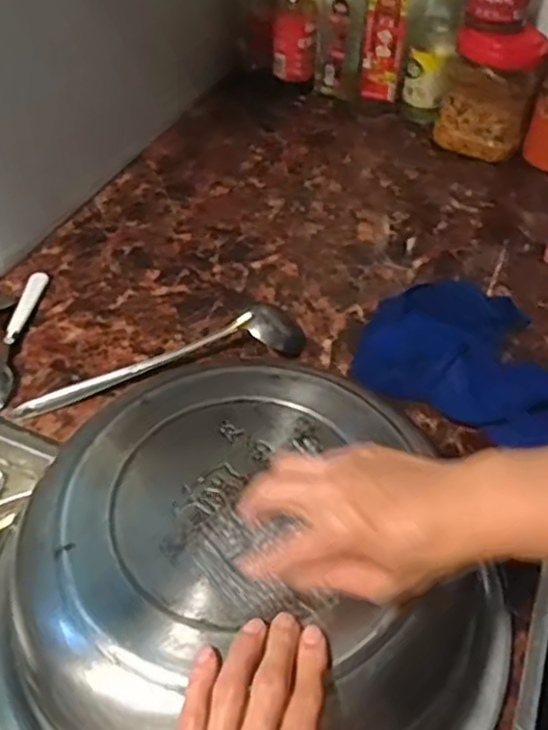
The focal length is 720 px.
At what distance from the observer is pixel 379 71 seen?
0.98 metres

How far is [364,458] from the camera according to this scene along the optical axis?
39.4 cm

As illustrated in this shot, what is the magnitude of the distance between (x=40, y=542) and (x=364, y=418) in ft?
0.73

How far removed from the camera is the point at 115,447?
476mm

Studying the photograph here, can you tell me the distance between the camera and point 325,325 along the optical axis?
71.5cm

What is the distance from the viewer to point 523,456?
371 mm

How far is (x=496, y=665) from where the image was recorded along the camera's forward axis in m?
0.49

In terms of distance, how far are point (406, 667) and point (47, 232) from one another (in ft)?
1.89

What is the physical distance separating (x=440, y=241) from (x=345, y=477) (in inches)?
19.62

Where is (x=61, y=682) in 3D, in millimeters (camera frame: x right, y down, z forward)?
(-115, 172, 404)

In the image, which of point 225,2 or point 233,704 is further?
point 225,2

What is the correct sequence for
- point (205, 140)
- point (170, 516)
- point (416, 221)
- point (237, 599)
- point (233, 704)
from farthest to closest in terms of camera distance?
point (205, 140) → point (416, 221) → point (170, 516) → point (237, 599) → point (233, 704)

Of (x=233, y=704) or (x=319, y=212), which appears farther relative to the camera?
(x=319, y=212)

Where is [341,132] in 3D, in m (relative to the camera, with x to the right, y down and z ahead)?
(0.091, -0.316, 0.952)

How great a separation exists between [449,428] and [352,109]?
1.891ft

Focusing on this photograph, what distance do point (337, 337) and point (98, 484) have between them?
0.32m

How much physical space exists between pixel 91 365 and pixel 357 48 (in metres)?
0.61

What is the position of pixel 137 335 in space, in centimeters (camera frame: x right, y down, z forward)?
(-13.3, -2.9, 70.0)

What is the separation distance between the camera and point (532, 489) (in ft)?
1.16

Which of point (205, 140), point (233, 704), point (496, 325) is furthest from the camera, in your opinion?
point (205, 140)

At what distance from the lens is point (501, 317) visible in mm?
696

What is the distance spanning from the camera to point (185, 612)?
40.9 centimetres

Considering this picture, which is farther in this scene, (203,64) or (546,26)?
(203,64)
